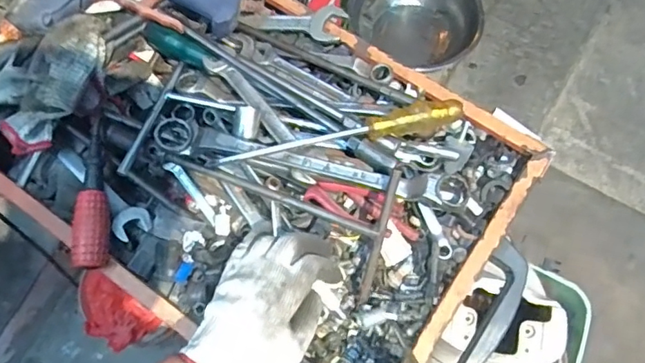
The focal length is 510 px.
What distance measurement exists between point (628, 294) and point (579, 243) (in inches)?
6.34

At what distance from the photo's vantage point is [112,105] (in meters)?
0.545

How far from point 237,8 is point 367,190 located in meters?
0.235

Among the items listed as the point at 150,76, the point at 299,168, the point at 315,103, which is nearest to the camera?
the point at 299,168

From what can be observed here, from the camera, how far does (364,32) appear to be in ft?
4.846

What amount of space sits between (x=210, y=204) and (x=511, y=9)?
1377mm

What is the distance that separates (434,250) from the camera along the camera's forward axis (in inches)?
18.97

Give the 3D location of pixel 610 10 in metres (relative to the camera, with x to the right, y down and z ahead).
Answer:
(0.918, -0.547, 1.624)

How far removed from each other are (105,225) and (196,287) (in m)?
0.106

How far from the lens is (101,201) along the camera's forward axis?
48.7cm

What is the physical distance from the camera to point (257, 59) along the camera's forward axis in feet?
1.783

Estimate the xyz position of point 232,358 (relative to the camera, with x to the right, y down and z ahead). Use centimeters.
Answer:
(-7.0, 13.7, 39.5)

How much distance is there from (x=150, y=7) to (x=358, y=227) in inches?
12.28

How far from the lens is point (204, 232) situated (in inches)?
19.83

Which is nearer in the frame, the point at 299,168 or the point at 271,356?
the point at 271,356

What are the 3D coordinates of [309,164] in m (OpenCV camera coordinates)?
(-0.012, -0.015, 0.461)

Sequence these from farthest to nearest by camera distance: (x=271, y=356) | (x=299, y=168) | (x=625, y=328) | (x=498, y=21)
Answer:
(x=498, y=21) > (x=625, y=328) > (x=299, y=168) > (x=271, y=356)

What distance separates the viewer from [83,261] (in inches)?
18.63

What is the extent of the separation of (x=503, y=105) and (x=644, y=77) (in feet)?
1.568

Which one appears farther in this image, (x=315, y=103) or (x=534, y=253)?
(x=534, y=253)

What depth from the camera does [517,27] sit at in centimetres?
154.3

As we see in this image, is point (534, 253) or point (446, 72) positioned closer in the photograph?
point (534, 253)

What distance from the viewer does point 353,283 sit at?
1.645 ft
